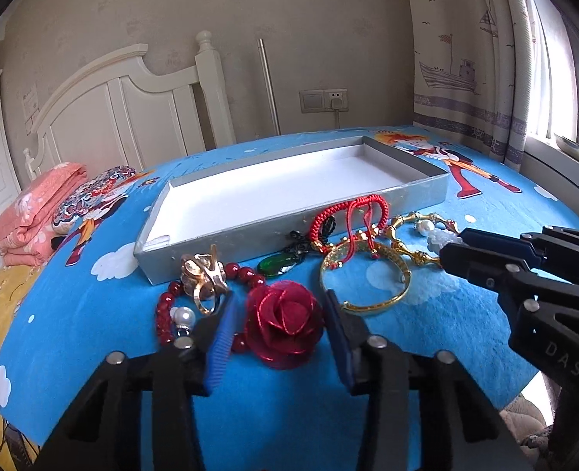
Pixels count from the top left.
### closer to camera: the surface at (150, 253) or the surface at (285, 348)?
the surface at (285, 348)

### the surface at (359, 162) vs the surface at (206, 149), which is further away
the surface at (206, 149)

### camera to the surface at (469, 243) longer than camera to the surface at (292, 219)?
no

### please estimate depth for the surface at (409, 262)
15.6 centimeters

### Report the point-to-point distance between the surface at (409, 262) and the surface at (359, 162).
20.3 centimeters

